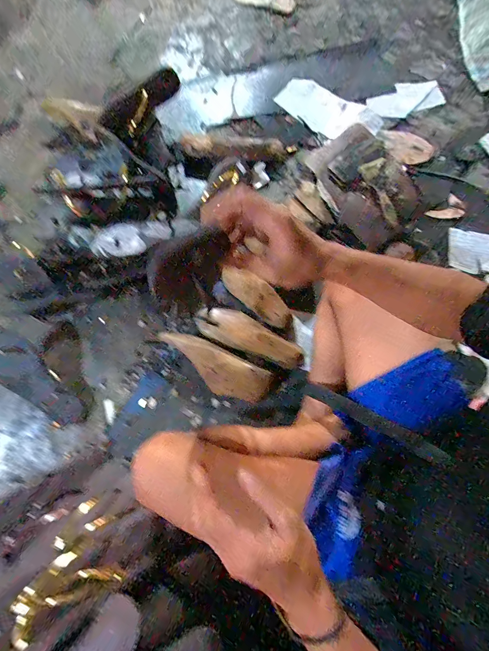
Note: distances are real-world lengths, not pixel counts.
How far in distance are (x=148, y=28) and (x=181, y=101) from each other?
38.7 cm

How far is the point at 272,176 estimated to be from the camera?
0.776m

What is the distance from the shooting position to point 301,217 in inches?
28.65

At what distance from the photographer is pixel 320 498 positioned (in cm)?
41.0

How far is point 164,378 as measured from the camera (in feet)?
2.105

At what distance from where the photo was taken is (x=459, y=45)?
88.0cm

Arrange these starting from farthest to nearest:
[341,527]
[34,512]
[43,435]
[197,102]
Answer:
[197,102]
[43,435]
[34,512]
[341,527]

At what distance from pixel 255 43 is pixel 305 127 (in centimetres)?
35.7

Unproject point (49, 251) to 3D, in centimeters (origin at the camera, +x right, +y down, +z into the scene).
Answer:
(-42.6, -15.9, 66.4)

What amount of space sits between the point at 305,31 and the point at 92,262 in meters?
0.928

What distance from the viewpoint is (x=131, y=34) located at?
974 mm

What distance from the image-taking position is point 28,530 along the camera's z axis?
0.481 m

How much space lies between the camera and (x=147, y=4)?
3.320 feet

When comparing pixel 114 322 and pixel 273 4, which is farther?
pixel 273 4

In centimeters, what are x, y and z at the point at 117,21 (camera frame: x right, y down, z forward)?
(-41.3, -99.0, 101.8)

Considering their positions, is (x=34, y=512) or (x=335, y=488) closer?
(x=335, y=488)

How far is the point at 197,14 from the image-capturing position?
0.959 m

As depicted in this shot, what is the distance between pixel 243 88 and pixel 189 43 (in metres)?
0.249

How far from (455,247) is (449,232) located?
0.122 feet

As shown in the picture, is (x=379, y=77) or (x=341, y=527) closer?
(x=341, y=527)

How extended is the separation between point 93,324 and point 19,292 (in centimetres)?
16.5

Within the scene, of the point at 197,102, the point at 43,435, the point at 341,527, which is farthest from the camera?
the point at 197,102

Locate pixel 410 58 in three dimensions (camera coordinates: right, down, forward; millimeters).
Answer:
(481, -772, 889)
